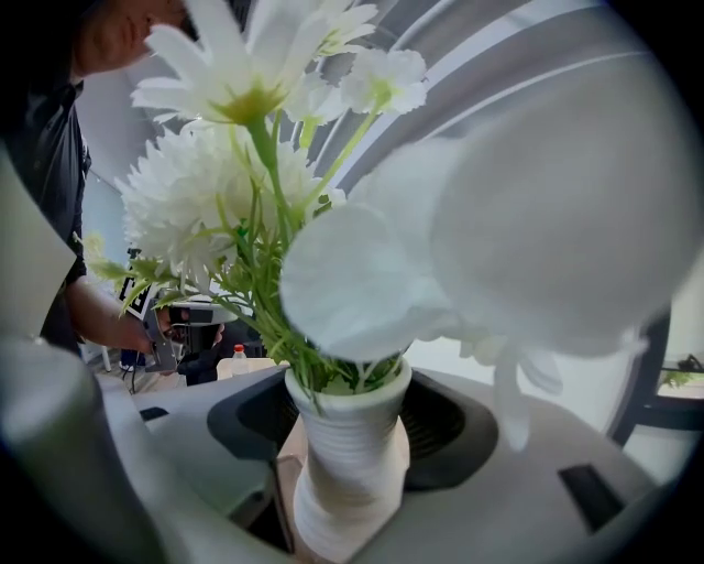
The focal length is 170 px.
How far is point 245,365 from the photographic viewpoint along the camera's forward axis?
519 millimetres

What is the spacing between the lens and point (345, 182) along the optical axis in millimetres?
1146

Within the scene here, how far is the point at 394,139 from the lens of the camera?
0.702 metres
